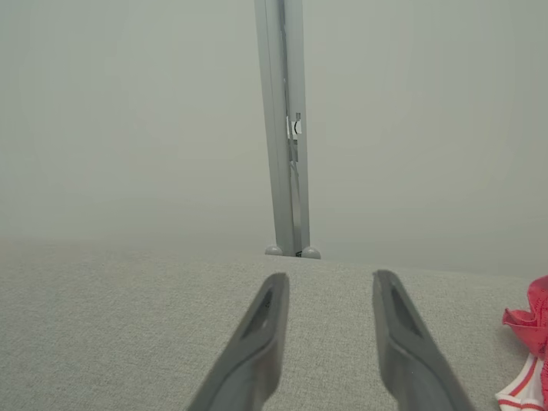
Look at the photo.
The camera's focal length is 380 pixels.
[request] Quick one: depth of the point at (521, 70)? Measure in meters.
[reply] 0.546 m
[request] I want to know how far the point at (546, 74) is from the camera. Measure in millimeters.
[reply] 533 mm
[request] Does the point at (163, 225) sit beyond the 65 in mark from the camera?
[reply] No
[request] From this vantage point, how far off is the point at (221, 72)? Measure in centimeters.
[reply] 71.4 cm
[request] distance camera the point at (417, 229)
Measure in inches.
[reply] 26.4 in
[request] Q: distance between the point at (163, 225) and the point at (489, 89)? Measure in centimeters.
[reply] 67.4 cm
